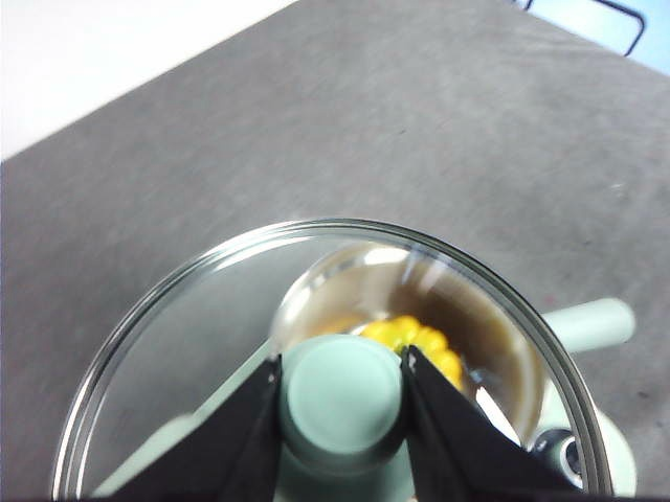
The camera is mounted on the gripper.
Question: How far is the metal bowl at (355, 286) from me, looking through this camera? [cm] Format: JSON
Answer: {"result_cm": 17.3}

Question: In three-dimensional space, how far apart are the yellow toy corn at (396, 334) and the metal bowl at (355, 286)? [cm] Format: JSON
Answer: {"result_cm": 2.2}

